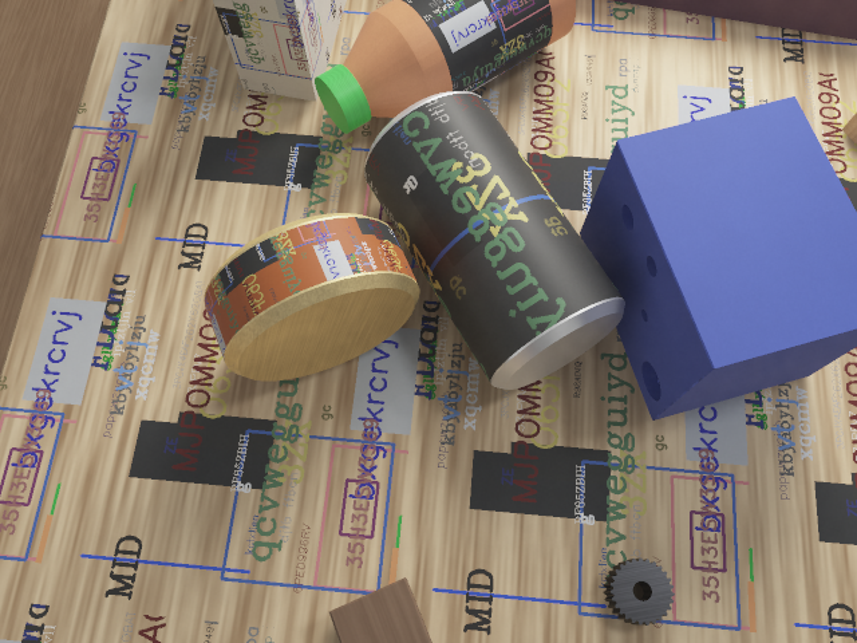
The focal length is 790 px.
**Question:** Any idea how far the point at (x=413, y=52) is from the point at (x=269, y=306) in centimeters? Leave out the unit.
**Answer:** 15

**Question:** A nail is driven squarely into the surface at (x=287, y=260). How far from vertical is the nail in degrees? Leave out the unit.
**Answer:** 7

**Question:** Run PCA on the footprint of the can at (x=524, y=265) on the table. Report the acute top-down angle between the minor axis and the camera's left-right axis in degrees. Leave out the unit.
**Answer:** 30

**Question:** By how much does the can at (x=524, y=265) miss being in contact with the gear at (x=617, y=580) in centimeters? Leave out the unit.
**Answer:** 8

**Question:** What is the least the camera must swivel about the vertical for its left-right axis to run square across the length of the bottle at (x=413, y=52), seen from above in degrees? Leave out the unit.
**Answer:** 54

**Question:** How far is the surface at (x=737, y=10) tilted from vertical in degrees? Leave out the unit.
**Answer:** 0

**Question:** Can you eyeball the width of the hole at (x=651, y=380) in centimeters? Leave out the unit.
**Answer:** 2

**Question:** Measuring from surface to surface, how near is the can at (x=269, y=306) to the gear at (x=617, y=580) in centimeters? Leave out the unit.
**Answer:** 14

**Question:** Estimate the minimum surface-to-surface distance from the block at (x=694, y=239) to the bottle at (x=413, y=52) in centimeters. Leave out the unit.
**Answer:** 9

